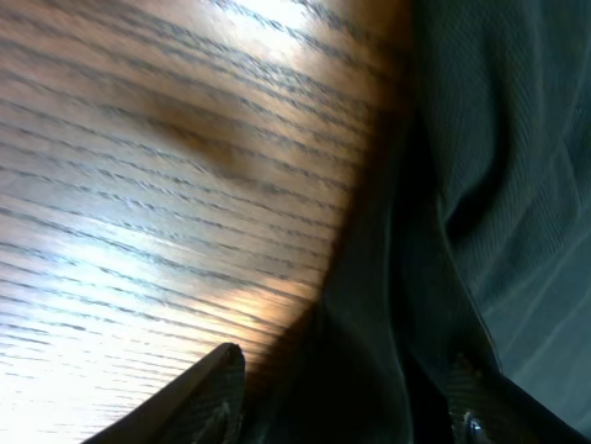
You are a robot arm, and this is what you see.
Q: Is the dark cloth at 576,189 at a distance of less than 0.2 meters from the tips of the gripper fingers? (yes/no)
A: yes
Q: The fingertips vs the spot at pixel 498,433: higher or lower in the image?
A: higher
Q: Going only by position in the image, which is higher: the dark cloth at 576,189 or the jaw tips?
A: the dark cloth at 576,189
